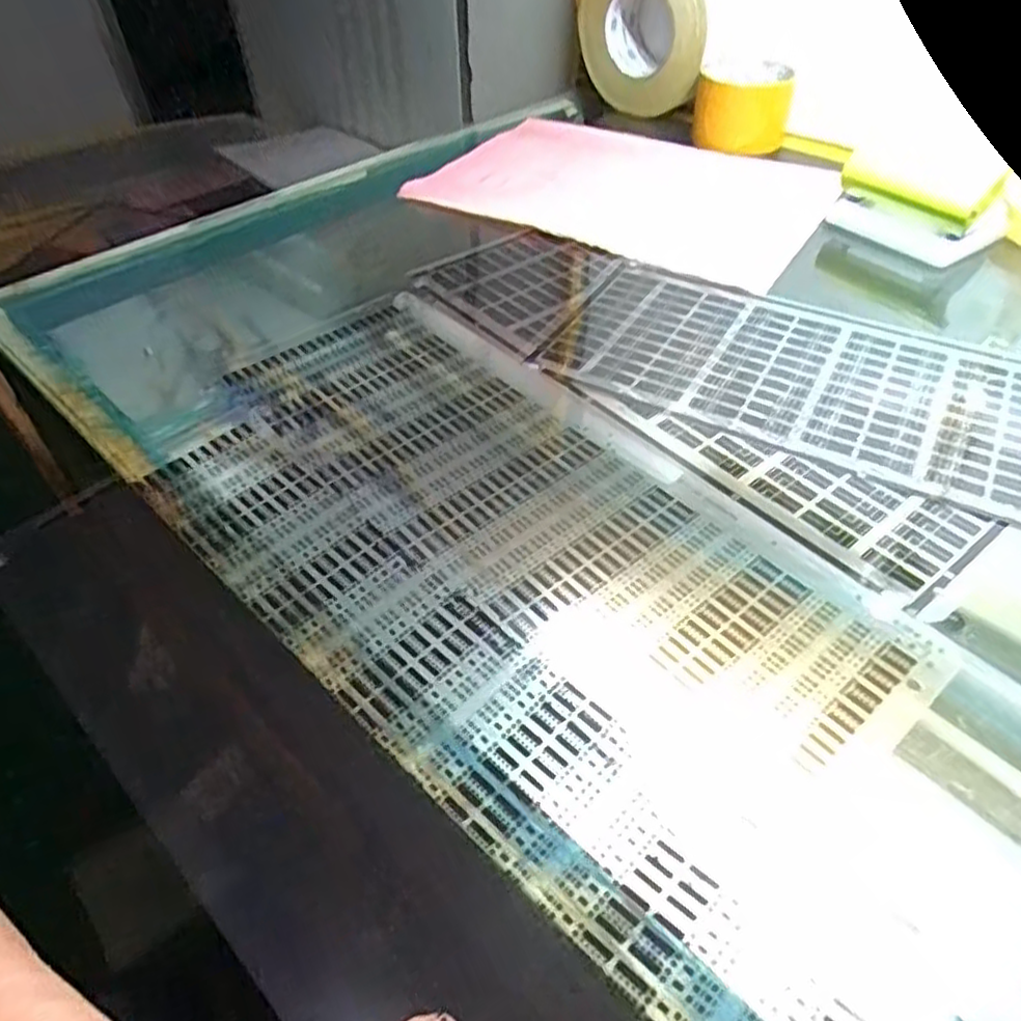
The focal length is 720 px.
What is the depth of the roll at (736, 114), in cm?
63.6
